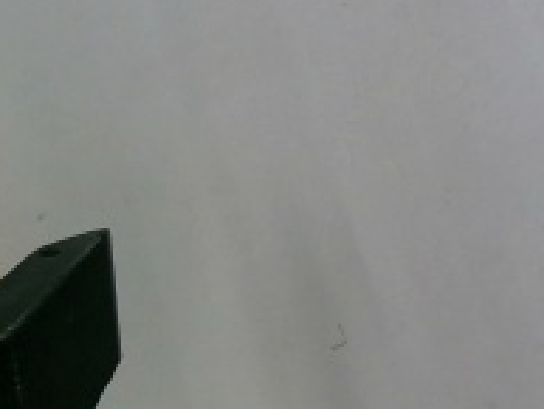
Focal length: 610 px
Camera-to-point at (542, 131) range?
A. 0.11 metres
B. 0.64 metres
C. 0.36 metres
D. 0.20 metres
D.
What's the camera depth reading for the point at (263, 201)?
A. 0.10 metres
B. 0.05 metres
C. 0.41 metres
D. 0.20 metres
D.
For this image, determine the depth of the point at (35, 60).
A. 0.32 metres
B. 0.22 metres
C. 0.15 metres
B.
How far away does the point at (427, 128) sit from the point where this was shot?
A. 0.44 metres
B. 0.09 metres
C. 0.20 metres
C.
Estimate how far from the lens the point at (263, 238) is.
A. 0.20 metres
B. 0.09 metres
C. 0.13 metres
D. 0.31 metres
A.
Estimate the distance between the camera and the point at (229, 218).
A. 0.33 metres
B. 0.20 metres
B.
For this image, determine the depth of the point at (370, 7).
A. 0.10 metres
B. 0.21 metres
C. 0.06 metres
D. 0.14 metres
B.
